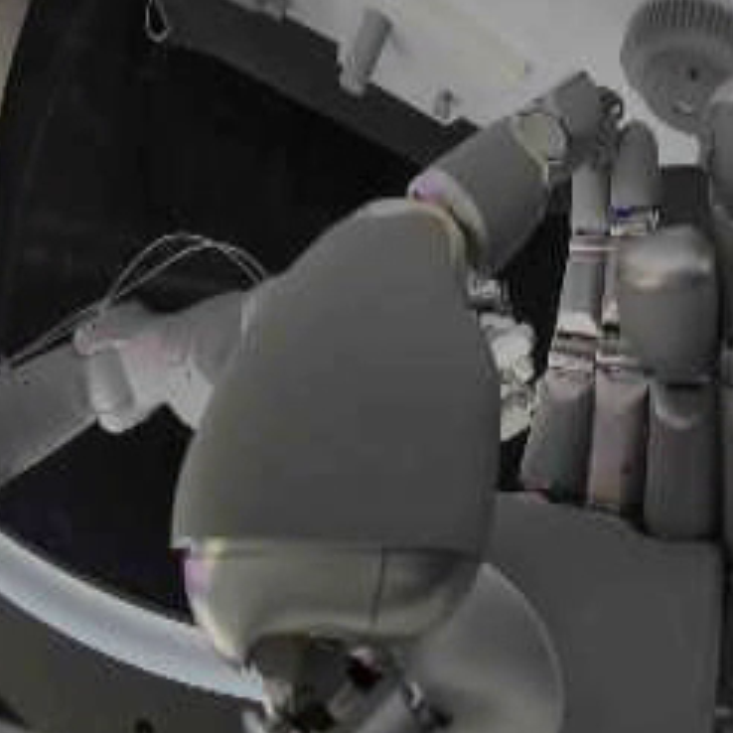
Point (642, 13) closer than point (406, 7)? Format: JSON
Answer: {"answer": true}
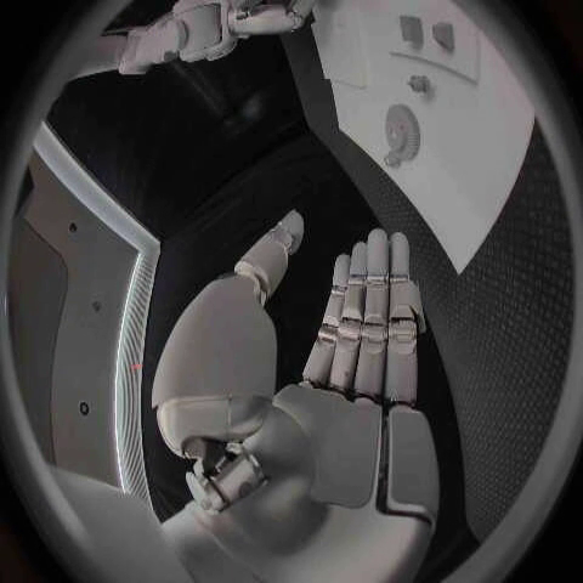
Point (175, 283) closer than point (380, 134)? Format: JSON
Answer: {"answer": false}
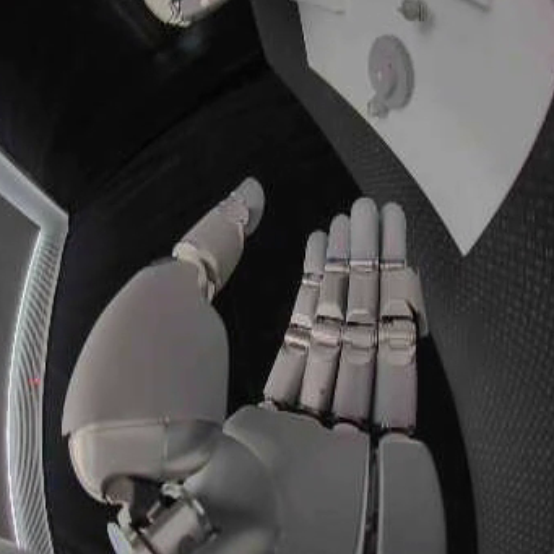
Point (395, 108) closer than point (415, 241)? Format: JSON
Answer: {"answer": true}
